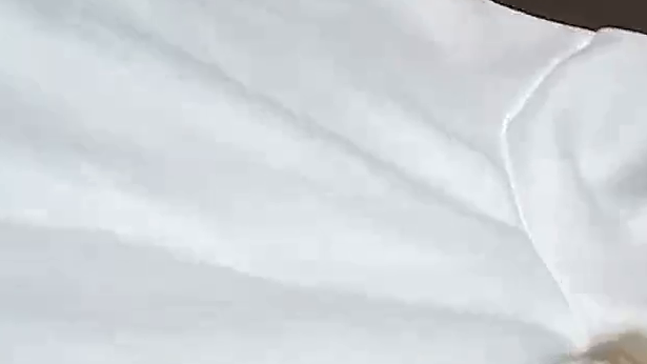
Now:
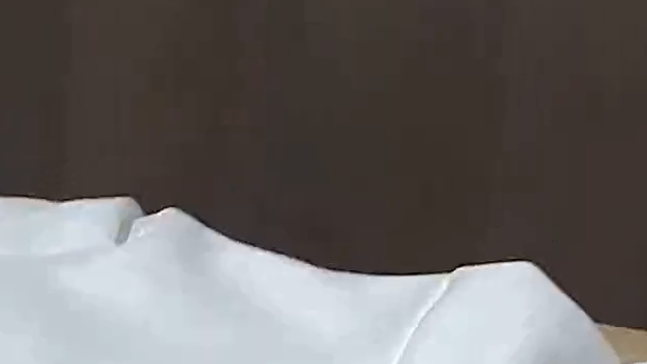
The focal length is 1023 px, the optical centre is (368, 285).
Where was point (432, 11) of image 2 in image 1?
out of view
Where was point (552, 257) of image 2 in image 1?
hidden
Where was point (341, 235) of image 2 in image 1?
hidden
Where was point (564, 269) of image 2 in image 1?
hidden
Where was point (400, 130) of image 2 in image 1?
out of view
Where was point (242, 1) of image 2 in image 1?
out of view
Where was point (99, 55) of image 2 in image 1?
out of view
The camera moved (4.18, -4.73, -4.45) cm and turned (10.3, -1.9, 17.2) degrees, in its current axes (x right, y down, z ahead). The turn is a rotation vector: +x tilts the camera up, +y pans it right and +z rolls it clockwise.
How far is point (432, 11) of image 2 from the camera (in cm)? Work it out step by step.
Same point in image 1: out of view, so can't triangulate
Depth by eye ~ 104.3 cm
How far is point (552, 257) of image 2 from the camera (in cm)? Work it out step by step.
Same point in image 1: hidden, so can't triangulate
Depth by eye ~ 109.9 cm
